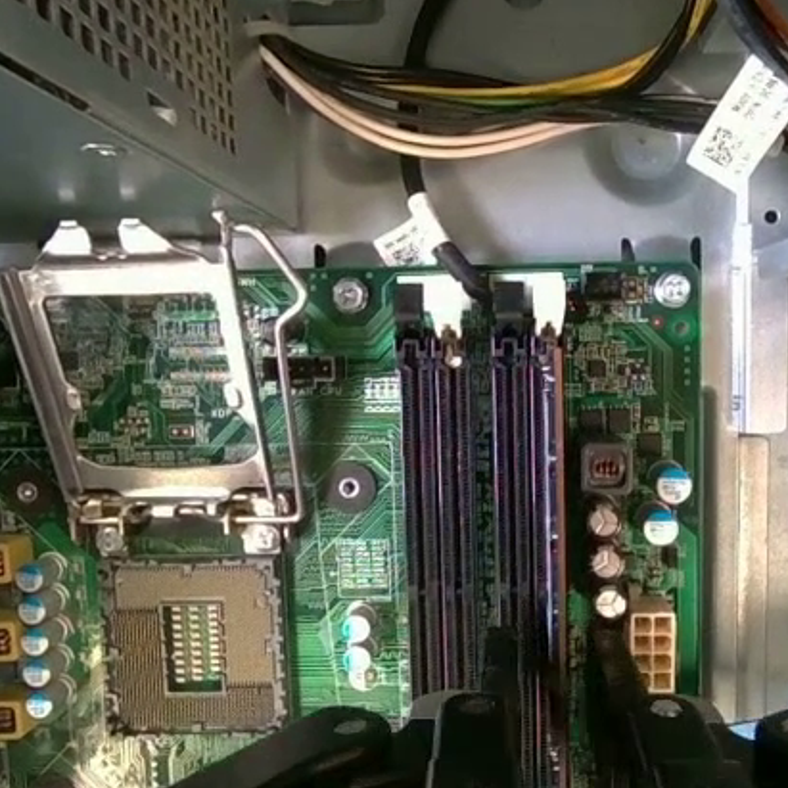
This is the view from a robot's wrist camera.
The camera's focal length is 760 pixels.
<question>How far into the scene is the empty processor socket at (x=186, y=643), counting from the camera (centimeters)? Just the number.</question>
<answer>17.7</answer>
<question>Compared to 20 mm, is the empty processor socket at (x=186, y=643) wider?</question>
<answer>yes</answer>
